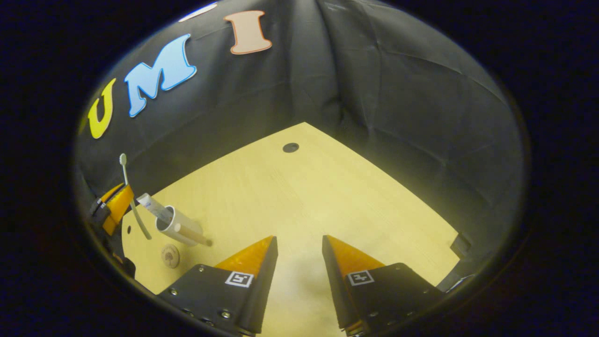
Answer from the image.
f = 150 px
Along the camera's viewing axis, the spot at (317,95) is 59.1 centimetres out.
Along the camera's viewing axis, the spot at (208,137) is 48.2 centimetres out.
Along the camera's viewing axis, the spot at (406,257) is 20.1 centimetres out.
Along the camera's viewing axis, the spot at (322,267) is 22.6 centimetres out.
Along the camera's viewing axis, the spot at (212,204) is 36.5 centimetres out.
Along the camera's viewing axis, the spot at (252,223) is 31.5 centimetres out.
